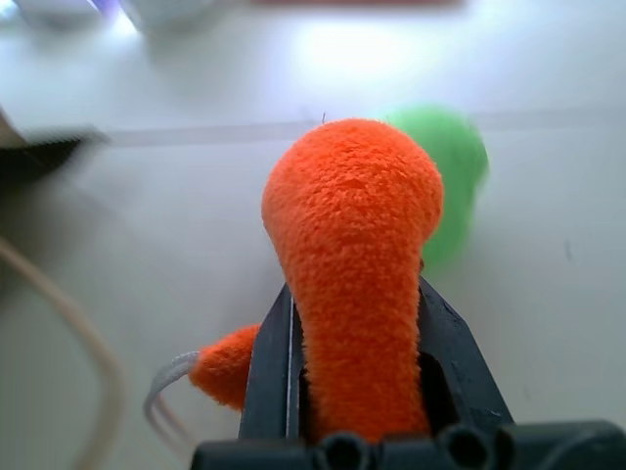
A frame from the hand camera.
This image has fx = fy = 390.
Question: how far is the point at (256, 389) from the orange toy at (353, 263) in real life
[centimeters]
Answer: They're about 3 cm apart.

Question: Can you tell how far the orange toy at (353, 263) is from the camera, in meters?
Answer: The depth is 0.06 m.

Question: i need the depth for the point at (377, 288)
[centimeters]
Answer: The point at (377, 288) sits about 6 cm away.

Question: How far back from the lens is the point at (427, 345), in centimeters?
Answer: Estimated at 7 cm.

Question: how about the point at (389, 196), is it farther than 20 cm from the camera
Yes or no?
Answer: No.

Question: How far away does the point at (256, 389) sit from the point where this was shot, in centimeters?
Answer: Approximately 6 cm.

